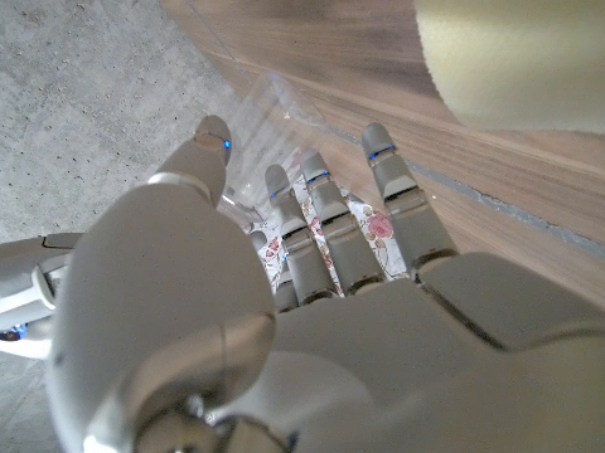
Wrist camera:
The distance from the camera to pixel (53, 77) is 0.507 meters.
The distance from the camera to pixel (503, 28) is 0.108 meters.
The distance from the camera to pixel (110, 19) is 0.523 meters.
